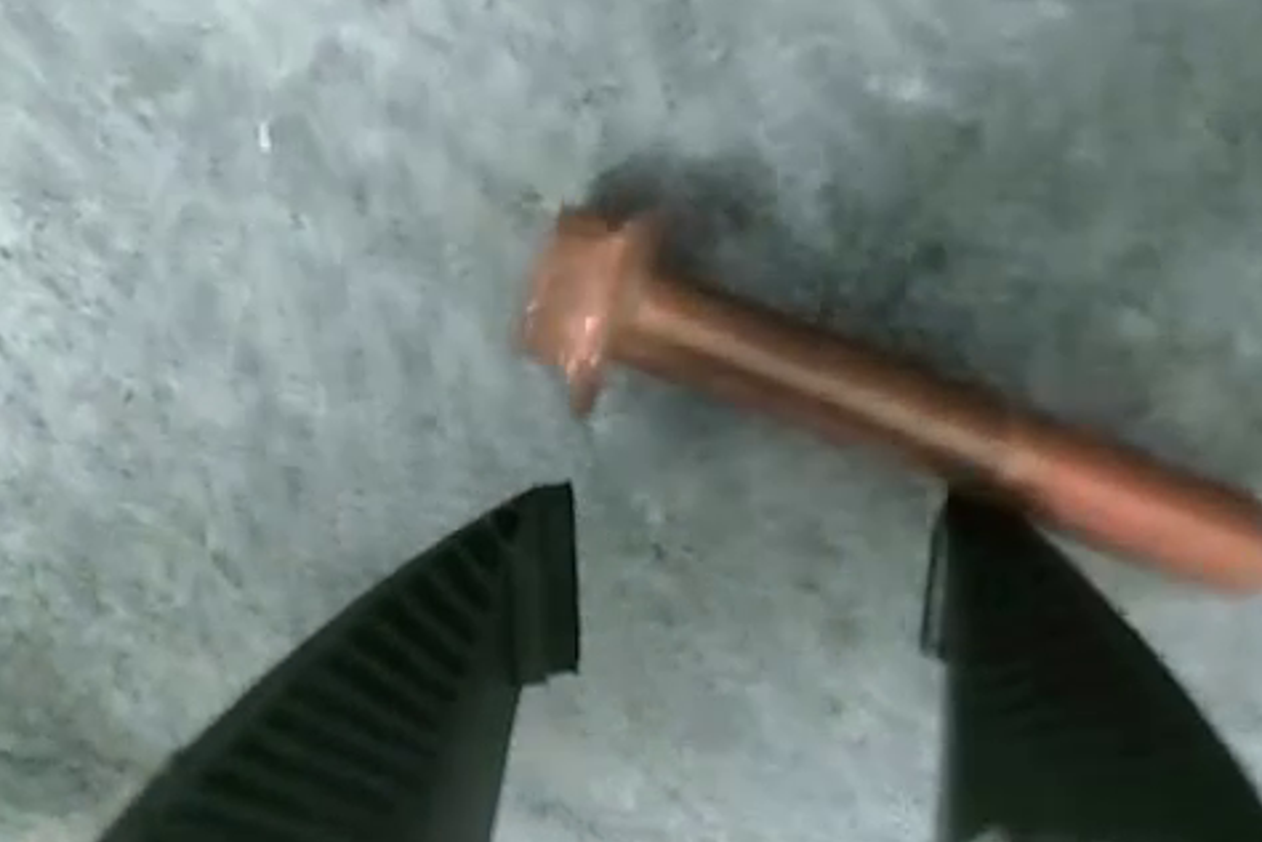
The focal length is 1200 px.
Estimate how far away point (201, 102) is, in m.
0.120
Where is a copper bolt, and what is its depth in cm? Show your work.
Location: (863, 401)
Edges: (529, 291), (1237, 487)
Span in the image = √((1237 − 529)² + (487 − 291)²) = 735 px
Real span ≈ 7.1 cm
Distance = focal length × real span / span in the image = 1200 × 7.1 / 735 = 11.6 cm
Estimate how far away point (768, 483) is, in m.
0.131
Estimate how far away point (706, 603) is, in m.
0.143
